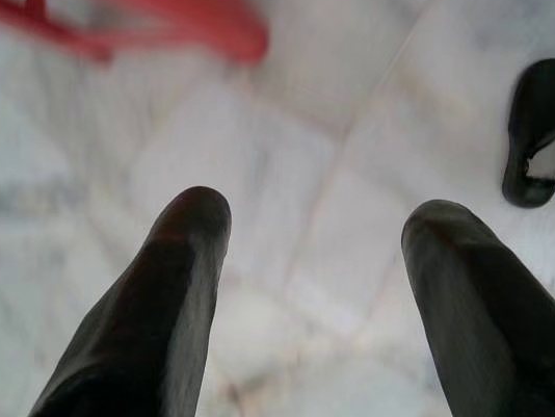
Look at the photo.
**Which has more distance from the camera: the point at (15, 269) or the point at (142, 145)? Use a full sentence.**
Of the point at (142, 145) and the point at (15, 269), the more remote from the camera is the point at (15, 269).

**what depth is the point at (449, 250) at
(Unit: millimetres) A rough figure will do. Use a full sentence.**
From where the picture was taken, the point at (449, 250) is about 78 mm away.

**Depth estimate for the point at (516, 66), please. (Unit: millimetres) A rough figure will do. Use a full sentence.**
The range from the camera to the point at (516, 66) is 564 mm.

**Tell me: the point at (112, 34) or the point at (94, 260), which is nearer the camera? Use a full sentence.**
Between the point at (112, 34) and the point at (94, 260), the lens is nearest to the point at (112, 34).

**Compute the depth of the point at (475, 264) in camera coordinates. (Unit: millimetres) A rough figure will do. Use a full sentence.**
From where the picture was taken, the point at (475, 264) is about 70 mm away.

**How far apart, point to point, are the point at (449, 250) and the point at (94, 260), in millimetres? A rough figure will do. Use a full sentence.**
The 3D distance between the point at (449, 250) and the point at (94, 260) comes to 880 mm.

